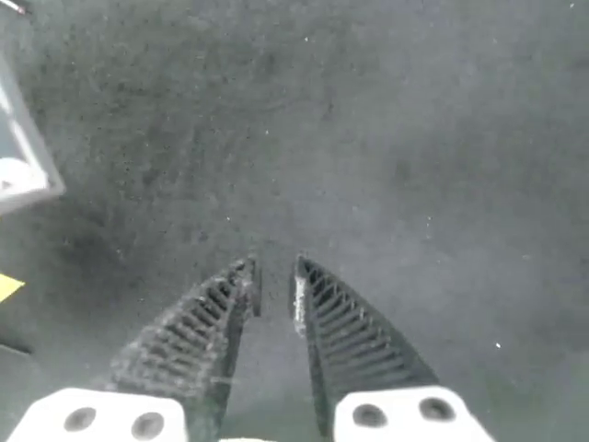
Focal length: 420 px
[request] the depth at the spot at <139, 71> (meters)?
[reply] 0.183 meters
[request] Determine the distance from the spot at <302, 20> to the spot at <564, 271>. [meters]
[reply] 0.175 meters
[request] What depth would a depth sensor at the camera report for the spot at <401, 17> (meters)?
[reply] 0.179 meters
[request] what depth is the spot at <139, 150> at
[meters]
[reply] 0.191 meters
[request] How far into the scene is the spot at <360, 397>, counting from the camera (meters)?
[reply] 0.077 meters
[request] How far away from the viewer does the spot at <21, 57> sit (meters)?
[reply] 0.181 meters
